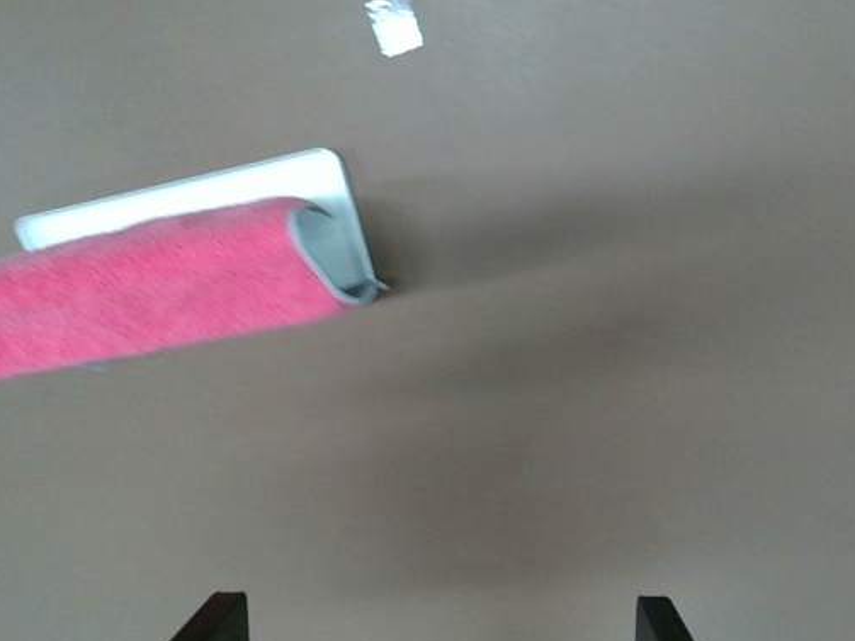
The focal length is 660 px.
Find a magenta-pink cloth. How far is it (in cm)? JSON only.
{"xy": [124, 284], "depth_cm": 33.4}
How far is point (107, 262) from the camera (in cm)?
33.0
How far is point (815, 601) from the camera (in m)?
0.53
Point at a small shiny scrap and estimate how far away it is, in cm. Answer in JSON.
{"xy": [393, 26], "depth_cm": 40.2}
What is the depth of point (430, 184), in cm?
43.5
